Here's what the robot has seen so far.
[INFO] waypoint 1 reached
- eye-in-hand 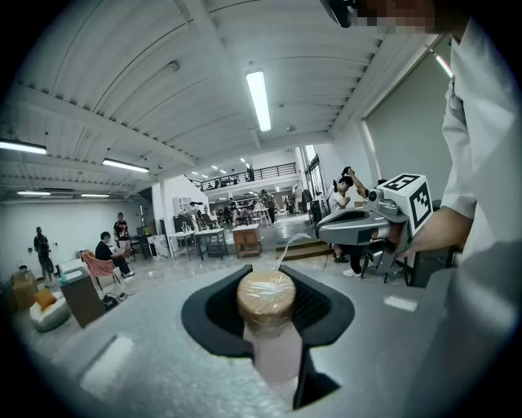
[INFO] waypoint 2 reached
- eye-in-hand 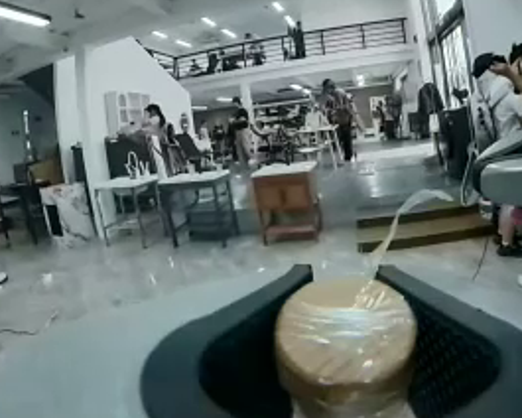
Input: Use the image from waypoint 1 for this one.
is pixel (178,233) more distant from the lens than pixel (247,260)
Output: Yep.
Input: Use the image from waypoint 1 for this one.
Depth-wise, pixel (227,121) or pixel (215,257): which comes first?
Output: Pixel (227,121).
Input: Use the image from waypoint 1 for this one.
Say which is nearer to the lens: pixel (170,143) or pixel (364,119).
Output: Pixel (364,119).
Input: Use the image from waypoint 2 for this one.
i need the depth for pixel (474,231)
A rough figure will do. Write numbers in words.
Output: Two hundred twenty-four centimetres.
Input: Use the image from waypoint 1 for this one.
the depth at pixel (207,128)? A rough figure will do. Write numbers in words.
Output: Two hundred two centimetres.
